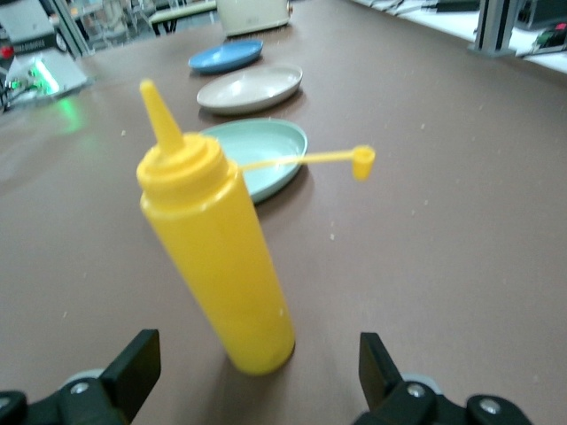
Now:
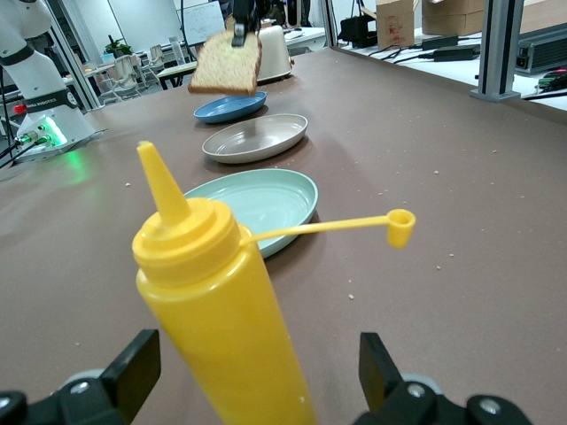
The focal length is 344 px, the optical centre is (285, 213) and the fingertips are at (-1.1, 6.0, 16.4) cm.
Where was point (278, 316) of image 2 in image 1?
[261, 239]
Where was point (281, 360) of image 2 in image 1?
[263, 277]
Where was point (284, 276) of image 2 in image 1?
[274, 218]
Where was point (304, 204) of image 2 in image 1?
[294, 155]
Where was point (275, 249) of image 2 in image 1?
[265, 194]
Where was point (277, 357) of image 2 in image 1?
[260, 274]
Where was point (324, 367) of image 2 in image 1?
[305, 295]
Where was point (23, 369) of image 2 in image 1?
[37, 294]
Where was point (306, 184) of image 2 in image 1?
[298, 136]
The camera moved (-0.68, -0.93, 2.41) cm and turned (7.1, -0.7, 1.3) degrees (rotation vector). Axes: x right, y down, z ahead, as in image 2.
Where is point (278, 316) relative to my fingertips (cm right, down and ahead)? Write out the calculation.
In image 1: (261, 239)
Lens distortion: small
Without the rotation = (261, 239) rotated by (-7.1, 0.7, -1.3) degrees = (266, 283)
Disparity in y = 283 - 316 = -33 px
Pixels from centre = 283 - 213 = 70 px
Depth = (focal length * move down - pixels from centre * move ahead) / disparity = (344 * (-0.93) - 70 * 2.41) / (-33) = (-319.92 - 168.7) / (-33) = -488.62 / (-33) = 14.8 cm
Right of the camera = (x - centre x) * depth / focal length = (278 - 285) * 14.8 / 344 = -0.3 cm
Down from the camera = (y - centre y) * depth / focal length = (316 - 213) * 14.8 / 344 = 4.4 cm
Offset = (right, down, depth) - fingertips = (-0.3, 4.4, 14.8) - (-1.1, 6.0, 16.4) = (0.8, -1.6, -1.6) cm
Would closing now pinch that exact spot? maybe
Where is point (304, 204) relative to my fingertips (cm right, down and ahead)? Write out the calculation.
In image 1: (294, 155)
Lens distortion: small
Without the rotation = (294, 155) rotated by (-7.1, 0.7, -1.3) degrees = (297, 198)
Disparity in x = 297 - 304 = -7 px, too small to triangulate
Depth ~ 40.0 cm
Right of the camera = (x - centre x) * depth / focal length = (304 - 285) * 40.0 / 344 = 2.2 cm
Down from the camera = (y - centre y) * depth / focal length = (204 - 213) * 40.0 / 344 = -1.0 cm
Offset = (right, down, depth) - fingertips = (2.2, -1.0, 40.0) - (-1.1, 6.0, 16.4) = (3.3, -7.0, 23.6) cm
Would closing now pinch that exact spot? no
